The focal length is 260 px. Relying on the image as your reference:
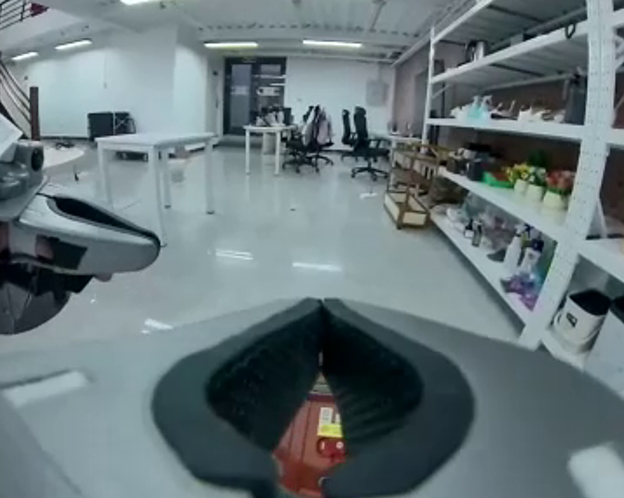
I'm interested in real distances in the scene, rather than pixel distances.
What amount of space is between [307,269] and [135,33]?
5.83 m

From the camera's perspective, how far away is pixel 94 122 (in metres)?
3.96

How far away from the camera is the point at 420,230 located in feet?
7.58

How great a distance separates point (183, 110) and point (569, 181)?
233.45 inches

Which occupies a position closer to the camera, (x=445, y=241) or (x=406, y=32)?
(x=445, y=241)

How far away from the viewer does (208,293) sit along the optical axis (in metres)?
1.45

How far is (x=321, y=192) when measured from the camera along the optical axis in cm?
325.8

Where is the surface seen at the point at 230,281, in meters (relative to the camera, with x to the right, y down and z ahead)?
(-0.474, 0.200, 1.566)

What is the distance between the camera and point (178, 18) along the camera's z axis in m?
3.30

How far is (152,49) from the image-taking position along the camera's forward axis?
12.120 feet

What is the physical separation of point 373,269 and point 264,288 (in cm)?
71.7

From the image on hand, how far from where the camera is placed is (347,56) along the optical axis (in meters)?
4.14

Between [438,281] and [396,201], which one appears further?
[396,201]

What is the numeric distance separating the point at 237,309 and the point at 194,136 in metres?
1.41

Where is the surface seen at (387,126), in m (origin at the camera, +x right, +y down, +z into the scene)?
(1.585, -2.477, 4.847)

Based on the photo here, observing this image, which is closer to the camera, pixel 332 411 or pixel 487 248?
pixel 332 411

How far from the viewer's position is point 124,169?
12.045 ft

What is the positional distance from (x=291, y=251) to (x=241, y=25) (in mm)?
4790

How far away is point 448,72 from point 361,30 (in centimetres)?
333.9

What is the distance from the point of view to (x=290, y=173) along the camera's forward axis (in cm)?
410.5

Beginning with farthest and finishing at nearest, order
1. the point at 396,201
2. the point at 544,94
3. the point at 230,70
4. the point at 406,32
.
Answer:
the point at 230,70 → the point at 406,32 → the point at 396,201 → the point at 544,94

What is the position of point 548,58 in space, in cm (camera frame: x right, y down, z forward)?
(127.2, -90.7, 83.0)

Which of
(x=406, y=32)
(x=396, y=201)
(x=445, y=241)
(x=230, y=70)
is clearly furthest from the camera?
(x=230, y=70)
